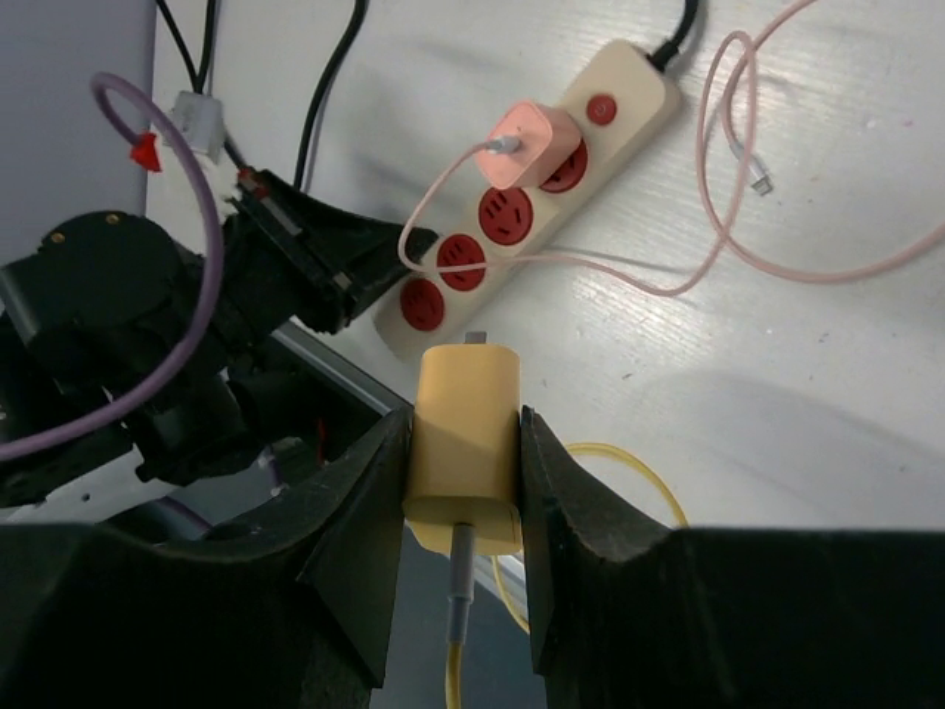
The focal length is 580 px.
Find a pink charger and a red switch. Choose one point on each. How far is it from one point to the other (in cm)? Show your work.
Pink charger: at (535, 136), depth ≈ 27.9 cm
Red switch: at (601, 108), depth ≈ 30.5 cm
Gap across the image ≈ 4.5 cm
Depth gap = 30.5 - 27.9 = 2.6 cm
Straight-line distance = √(gap across the image² + depth gap²) = √(4.5² + 2.6²) = 5.2 cm
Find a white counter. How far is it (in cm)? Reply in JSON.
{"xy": [827, 384], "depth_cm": 29.8}
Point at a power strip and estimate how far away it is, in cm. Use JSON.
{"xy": [628, 81], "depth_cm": 29.5}
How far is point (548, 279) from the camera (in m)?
0.376
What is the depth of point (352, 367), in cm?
50.3
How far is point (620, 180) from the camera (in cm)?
33.6
